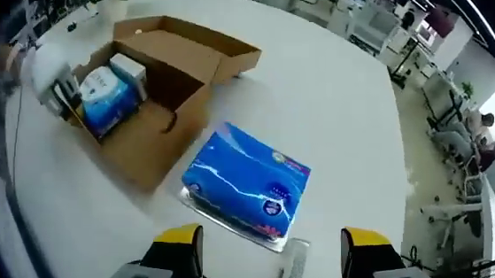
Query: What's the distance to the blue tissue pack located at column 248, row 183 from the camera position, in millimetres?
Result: ~197 mm
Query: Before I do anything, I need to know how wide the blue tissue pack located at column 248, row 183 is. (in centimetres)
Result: ~12.8 cm
